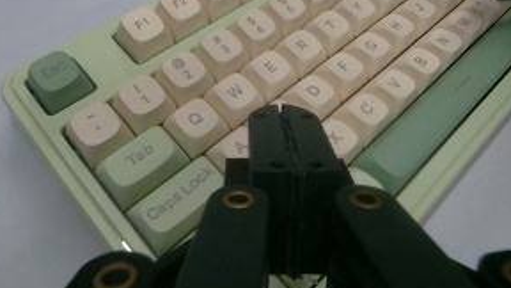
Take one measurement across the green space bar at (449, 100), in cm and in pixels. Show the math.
Actual size: about 1.8 cm
Edge pixels: (433, 83), (465, 116)
Apparent size = sqrt((465 - 433)^2 + (116 - 83)^2) = 46 px
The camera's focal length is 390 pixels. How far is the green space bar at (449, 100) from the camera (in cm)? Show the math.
Depth = focal length * actual size / apparent size = 390 * 1.8 / 46 = 15.3 cm
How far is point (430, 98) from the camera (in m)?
0.153
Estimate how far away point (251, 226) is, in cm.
6.4
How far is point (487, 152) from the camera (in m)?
0.173
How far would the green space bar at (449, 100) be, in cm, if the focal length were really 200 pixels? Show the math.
Depth = focal length * actual size / apparent size = 200 * 1.8 / 46 = 7.8 cm
